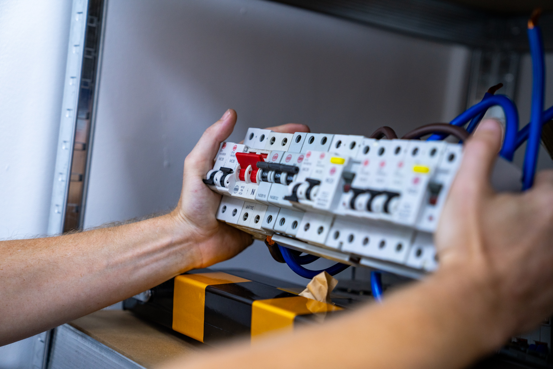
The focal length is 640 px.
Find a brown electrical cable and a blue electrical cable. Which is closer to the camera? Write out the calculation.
Brown electrical cable: pixel (437, 130), depth ≈ 71.7 cm
Blue electrical cable: pixel (535, 105), depth ≈ 64.4 cm
Depths: 64.4 < 71.7
Answer: blue electrical cable
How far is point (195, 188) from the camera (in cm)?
93.9
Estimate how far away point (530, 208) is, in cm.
60.3
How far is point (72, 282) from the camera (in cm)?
90.8
